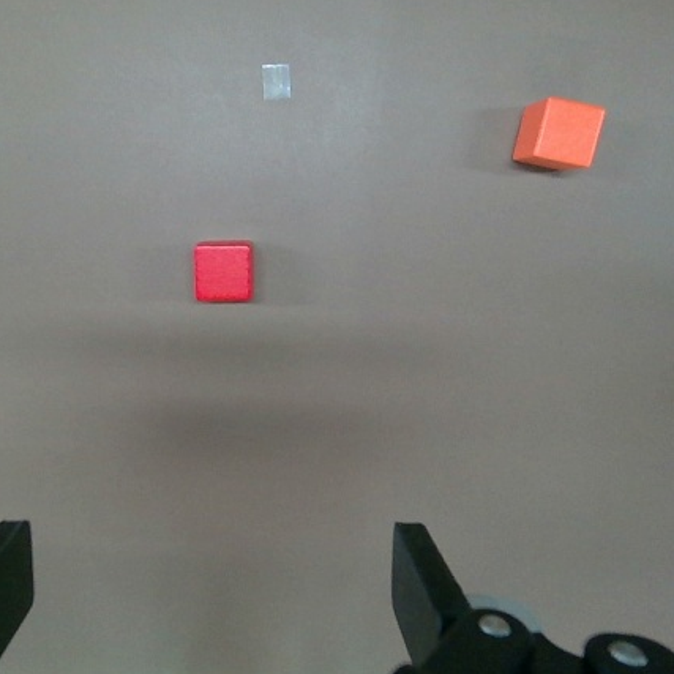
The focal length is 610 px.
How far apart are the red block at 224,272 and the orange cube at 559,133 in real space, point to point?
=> About 301 mm apart.
